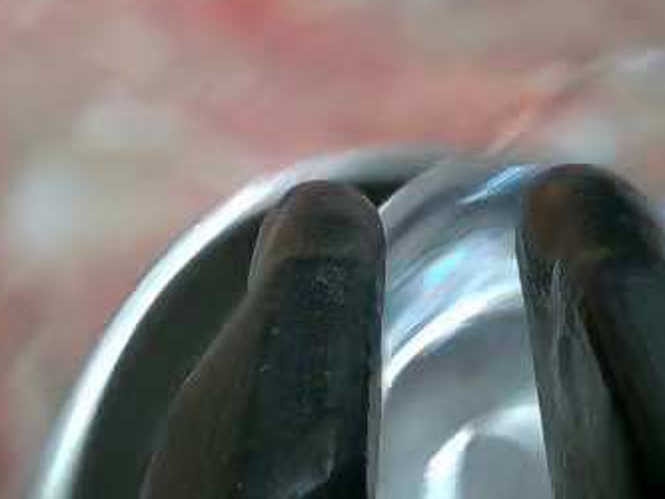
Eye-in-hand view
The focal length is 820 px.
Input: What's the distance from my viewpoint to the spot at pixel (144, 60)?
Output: 9.1 inches.
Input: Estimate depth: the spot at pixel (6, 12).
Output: 8.7 inches.
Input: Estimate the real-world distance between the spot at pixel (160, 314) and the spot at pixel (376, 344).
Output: 3.9 inches.
